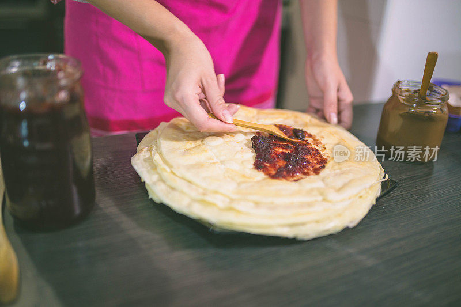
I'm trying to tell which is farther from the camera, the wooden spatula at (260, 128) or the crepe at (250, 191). The wooden spatula
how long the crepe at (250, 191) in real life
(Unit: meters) 0.257 m
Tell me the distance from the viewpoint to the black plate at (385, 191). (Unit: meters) 0.554 m
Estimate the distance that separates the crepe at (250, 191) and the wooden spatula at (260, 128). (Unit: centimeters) 11.6 cm
